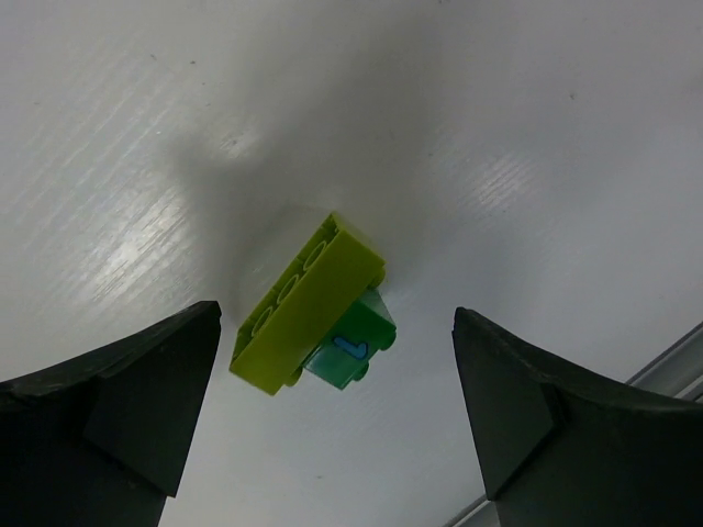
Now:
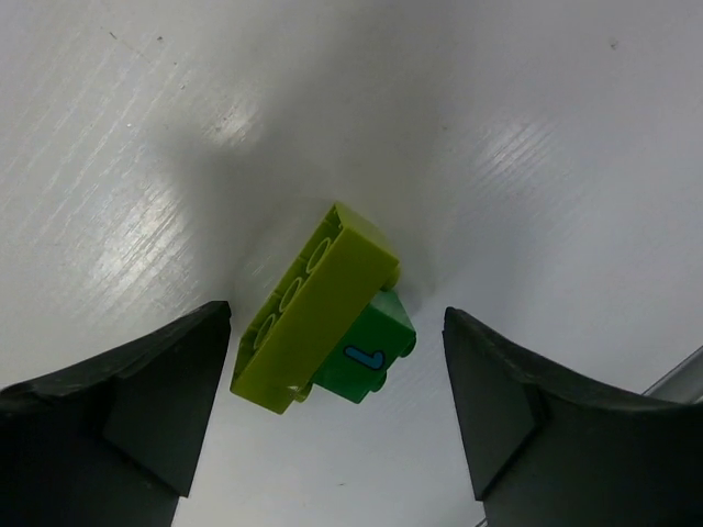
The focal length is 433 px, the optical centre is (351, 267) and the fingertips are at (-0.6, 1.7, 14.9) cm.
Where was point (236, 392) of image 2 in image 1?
[234, 372]
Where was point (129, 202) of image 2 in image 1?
[150, 199]
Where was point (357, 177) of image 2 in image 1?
[352, 191]
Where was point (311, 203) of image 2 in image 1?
[310, 211]
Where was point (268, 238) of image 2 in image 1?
[270, 240]
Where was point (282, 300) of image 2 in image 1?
[280, 294]
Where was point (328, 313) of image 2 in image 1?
[320, 305]
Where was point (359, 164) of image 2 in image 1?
[355, 179]
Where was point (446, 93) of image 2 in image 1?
[433, 125]
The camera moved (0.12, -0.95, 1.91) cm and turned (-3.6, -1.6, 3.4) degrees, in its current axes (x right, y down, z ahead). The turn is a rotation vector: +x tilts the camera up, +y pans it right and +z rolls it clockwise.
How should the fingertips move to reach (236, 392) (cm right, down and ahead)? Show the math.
Match in image 1: (234, 372)
Lens distortion: small
Corrected for the turn = (234, 372) rotated by (3.6, 1.6, -3.4) degrees = (254, 349)
Parallax in y = 349 - 392 = -43 px
Pixels from centre = 349 - 267 = 82 px
Depth = (focal length * move down - pixels from centre * move ahead) / parallax = (433 * (-0.95) - 82 * 1.91) / (-43) = (-411.35 - 156.62) / (-43) = -567.97 / (-43) = 13.2 cm
Right of the camera = (x - centre x) * depth / focal length = (236 - 351) * 13.2 / 433 = -3.5 cm
Down from the camera = (y - centre y) * depth / focal length = (392 - 267) * 13.2 / 433 = 3.8 cm
Offset = (right, down, depth) - fingertips = (-3.5, 3.8, 13.2) - (-0.6, 1.7, 14.9) = (-2.9, 2.1, -1.7) cm
Is that point where the fingertips would close? maybe
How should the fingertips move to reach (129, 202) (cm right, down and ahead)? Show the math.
Match in image 1: (150, 199)
Lens distortion: small
Corrected for the turn = (150, 199) rotated by (3.6, 1.6, -3.4) degrees = (158, 184)
Parallax in x = 158 - 129 = 29 px
Pixels from centre = 158 - 351 = -193 px
Depth = (focal length * move right - pixels from centre * move ahead) / parallax = (433 * 0.12 - (-193) * 1.91) / 29 = (51.96 - (-368.63)) / 29 = 420.59 / 29 = 14.5 cm
Right of the camera = (x - centre x) * depth / focal length = (129 - 351) * 14.5 / 433 = -7.4 cm
Down from the camera = (y - centre y) * depth / focal length = (202 - 267) * 14.5 / 433 = -2.2 cm
Offset = (right, down, depth) - fingertips = (-7.4, -2.2, 14.5) - (-0.6, 1.7, 14.9) = (-6.8, -3.9, -0.4) cm
Is that point where the fingertips would close? no
